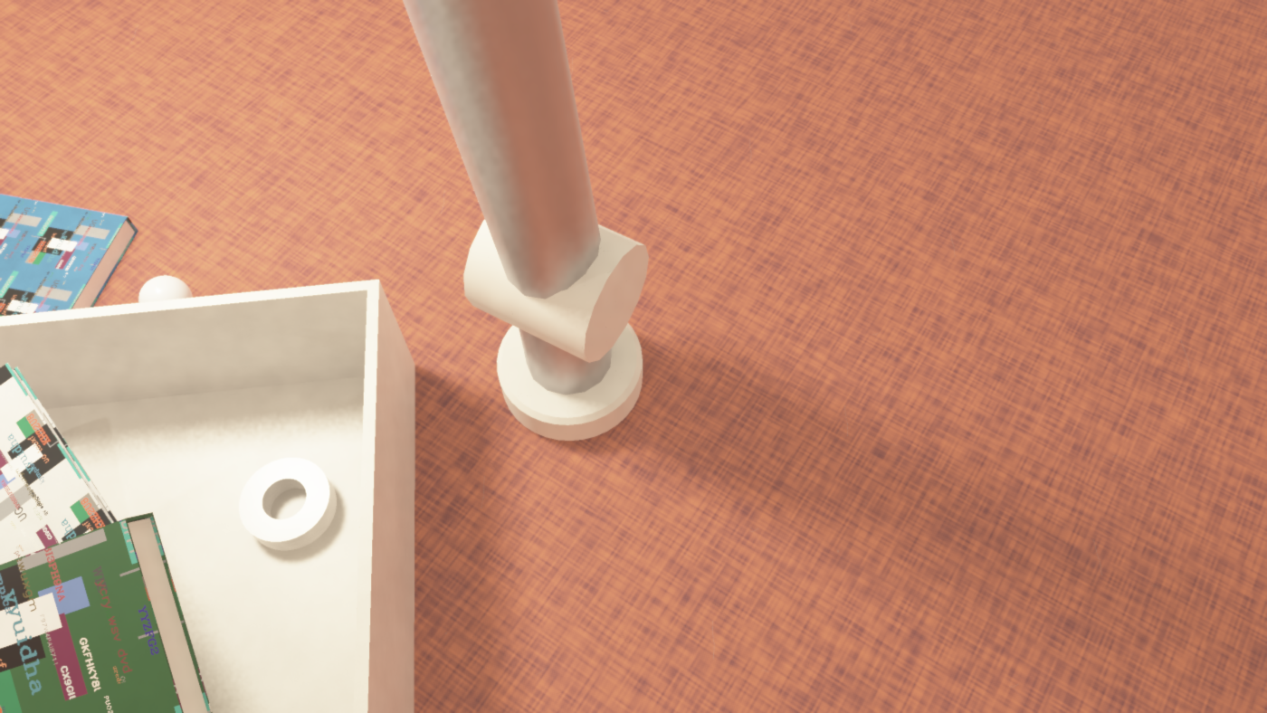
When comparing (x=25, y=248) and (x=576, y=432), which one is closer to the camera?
(x=576, y=432)

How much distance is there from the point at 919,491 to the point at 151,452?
1.903 ft

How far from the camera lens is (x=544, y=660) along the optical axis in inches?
25.92

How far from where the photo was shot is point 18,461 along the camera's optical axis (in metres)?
0.585

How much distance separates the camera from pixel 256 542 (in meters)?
0.701

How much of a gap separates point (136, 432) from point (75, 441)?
0.150 feet

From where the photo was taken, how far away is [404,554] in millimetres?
663

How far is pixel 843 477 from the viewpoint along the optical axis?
2.371 feet

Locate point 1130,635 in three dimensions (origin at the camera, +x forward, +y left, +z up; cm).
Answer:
(66.1, -34.0, -19.1)

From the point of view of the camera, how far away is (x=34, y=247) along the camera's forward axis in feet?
2.674

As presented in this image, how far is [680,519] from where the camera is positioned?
70.8 centimetres

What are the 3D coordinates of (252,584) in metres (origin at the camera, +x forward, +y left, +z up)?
(0.685, 0.270, -0.161)

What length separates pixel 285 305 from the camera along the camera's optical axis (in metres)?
0.674

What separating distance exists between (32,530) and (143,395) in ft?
0.659

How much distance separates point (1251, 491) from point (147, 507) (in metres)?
0.815

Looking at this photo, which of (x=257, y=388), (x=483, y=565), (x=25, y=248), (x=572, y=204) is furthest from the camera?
(x=25, y=248)

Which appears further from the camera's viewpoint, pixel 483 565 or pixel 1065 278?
pixel 1065 278

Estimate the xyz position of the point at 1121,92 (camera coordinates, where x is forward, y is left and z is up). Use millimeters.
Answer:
(915, -462, 250)

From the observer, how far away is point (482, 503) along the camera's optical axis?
28.20 inches

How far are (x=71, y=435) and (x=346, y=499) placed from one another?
228 millimetres

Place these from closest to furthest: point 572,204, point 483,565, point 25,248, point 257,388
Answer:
1. point 572,204
2. point 483,565
3. point 257,388
4. point 25,248

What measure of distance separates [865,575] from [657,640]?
0.154 metres
